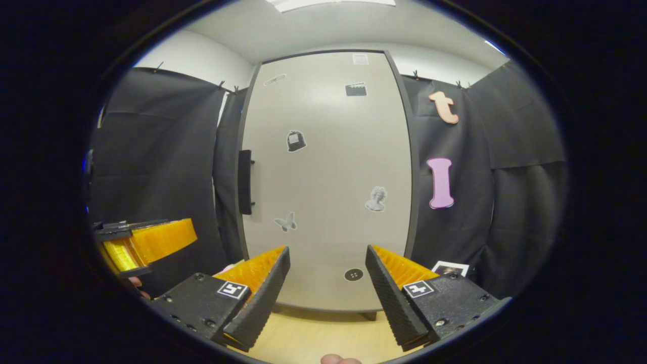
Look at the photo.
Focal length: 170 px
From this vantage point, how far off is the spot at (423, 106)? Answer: 71.6 cm
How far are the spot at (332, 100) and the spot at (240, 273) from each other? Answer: 35.1 cm
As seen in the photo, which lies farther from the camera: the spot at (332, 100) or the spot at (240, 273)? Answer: the spot at (332, 100)
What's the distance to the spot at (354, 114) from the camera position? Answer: 28.9 cm
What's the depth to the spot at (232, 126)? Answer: 80.9 cm
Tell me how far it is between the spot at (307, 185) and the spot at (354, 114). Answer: 18.4 cm
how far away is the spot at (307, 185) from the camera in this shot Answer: 30.3 cm
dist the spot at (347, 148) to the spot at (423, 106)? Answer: 82.5 cm
